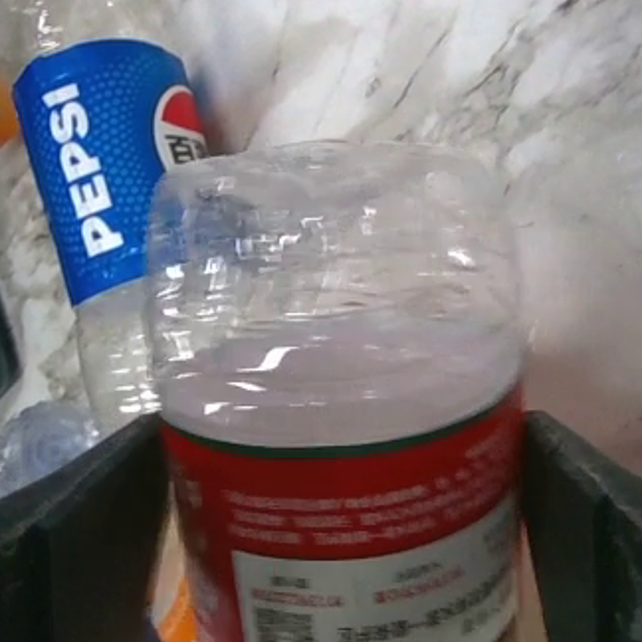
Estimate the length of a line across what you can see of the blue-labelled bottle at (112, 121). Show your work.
True size ≈ 5.5 cm
Opposite edges: (27, 145), (193, 100)
Size in the image = √((193 - 27)² + (145 - 100)²) = 172 px
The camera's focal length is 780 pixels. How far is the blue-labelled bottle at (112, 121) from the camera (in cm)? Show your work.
Depth = focal length · true size / size in the image = 780 · 5.5 / 172 = 24.9 cm
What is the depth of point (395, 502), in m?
0.107
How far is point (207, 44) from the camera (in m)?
0.275
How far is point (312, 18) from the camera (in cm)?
24.2
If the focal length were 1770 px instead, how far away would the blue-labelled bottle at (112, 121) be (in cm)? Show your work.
Depth = focal length · true size / size in the image = 1770 · 5.5 / 172 = 56.6 cm
